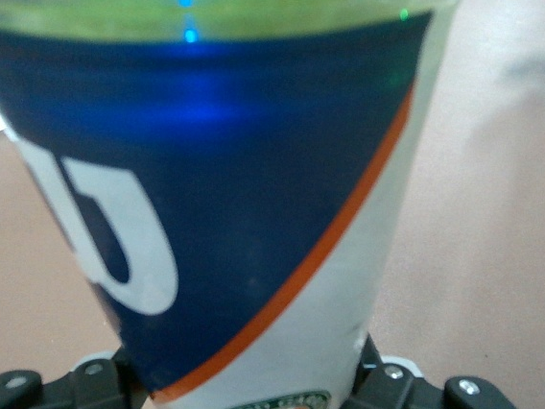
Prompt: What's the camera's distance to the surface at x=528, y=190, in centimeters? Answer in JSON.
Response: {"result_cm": 32.7}

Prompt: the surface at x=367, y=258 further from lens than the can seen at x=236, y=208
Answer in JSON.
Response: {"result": true}

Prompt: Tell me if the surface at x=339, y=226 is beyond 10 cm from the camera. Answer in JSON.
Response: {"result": false}

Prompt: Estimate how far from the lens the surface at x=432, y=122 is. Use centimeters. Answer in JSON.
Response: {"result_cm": 41.3}

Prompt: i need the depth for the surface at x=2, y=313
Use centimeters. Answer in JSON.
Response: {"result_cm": 23.9}

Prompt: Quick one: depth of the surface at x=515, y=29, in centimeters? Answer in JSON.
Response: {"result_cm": 65.2}

